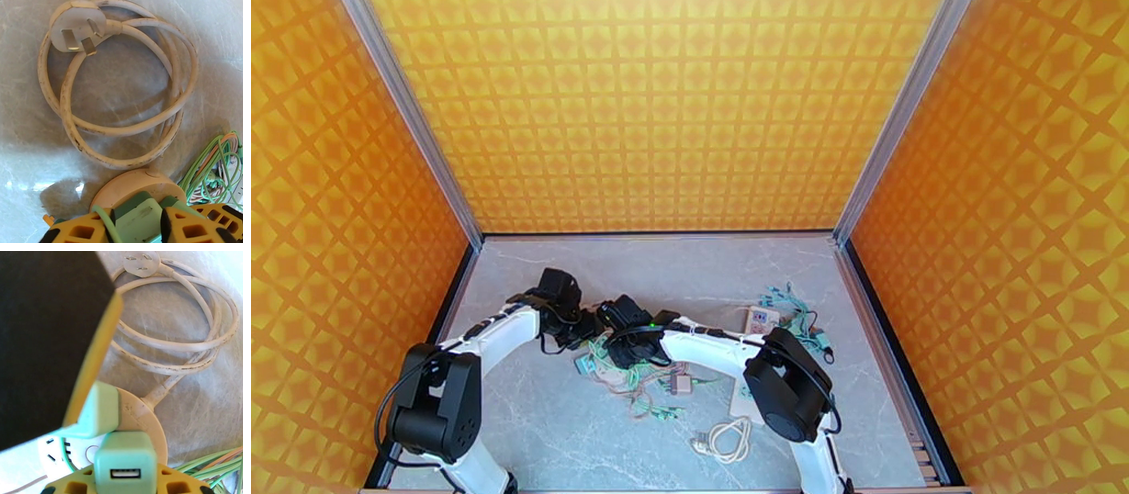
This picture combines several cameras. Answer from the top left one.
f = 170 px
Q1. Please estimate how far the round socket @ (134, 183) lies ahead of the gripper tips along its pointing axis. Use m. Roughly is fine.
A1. about 0.04 m

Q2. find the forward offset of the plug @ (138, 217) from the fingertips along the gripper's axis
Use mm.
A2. about 8 mm

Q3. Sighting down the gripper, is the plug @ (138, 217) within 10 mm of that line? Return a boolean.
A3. false

